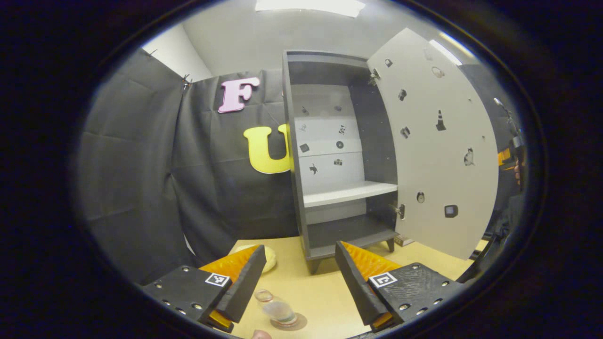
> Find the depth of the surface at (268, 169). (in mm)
That's 843 millimetres.
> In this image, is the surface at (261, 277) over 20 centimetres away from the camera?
Yes
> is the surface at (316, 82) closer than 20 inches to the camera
No
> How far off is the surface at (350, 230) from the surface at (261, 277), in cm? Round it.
That's roughly 45 centimetres.
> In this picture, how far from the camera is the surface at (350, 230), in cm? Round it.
It's about 58 centimetres away.
